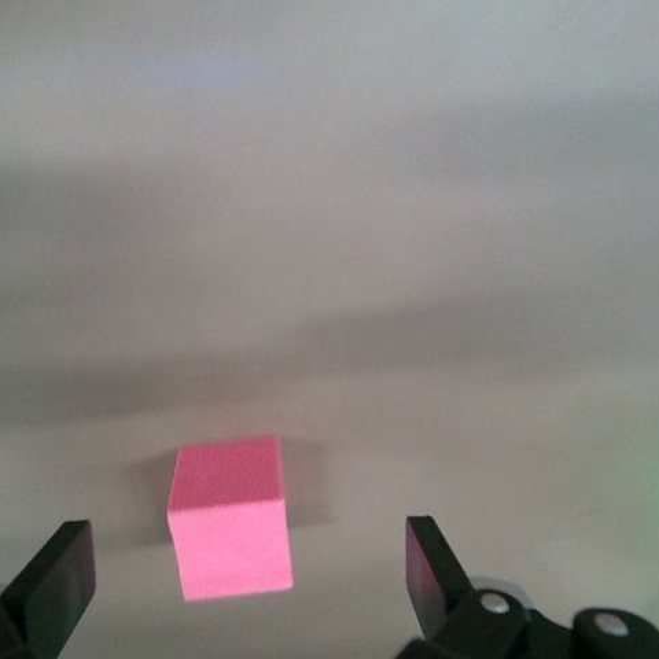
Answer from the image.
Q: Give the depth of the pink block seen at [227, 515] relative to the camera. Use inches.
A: Approximately 9.8in.
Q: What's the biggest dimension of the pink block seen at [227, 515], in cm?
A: About 7.8cm, I think.
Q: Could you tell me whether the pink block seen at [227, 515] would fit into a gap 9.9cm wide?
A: Yes
